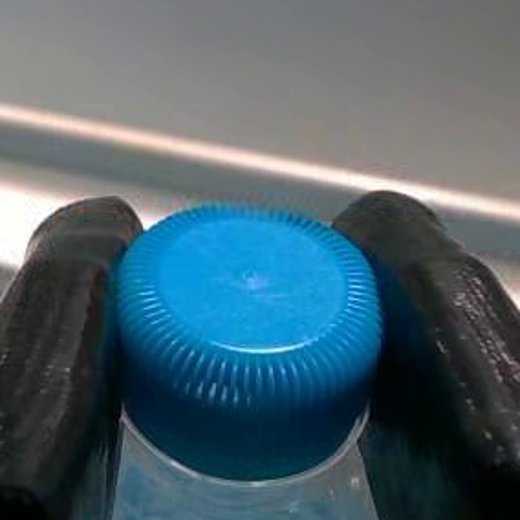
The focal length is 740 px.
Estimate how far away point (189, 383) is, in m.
0.071
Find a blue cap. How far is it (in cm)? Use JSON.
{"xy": [251, 325], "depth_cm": 7.4}
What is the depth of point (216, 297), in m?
0.076
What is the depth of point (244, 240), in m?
0.084
